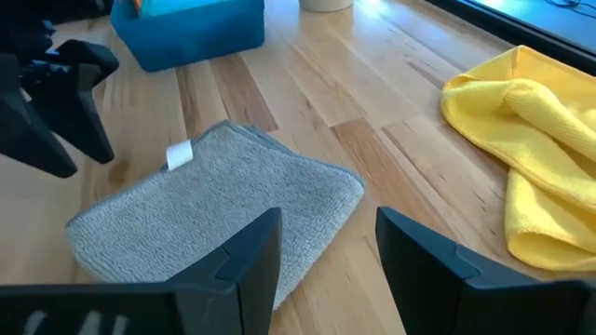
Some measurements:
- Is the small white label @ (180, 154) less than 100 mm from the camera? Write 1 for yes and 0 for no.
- 0
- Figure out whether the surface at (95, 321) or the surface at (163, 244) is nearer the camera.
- the surface at (95, 321)
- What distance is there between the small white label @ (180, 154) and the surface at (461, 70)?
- 315 mm
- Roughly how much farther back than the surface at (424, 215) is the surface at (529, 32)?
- 134 mm
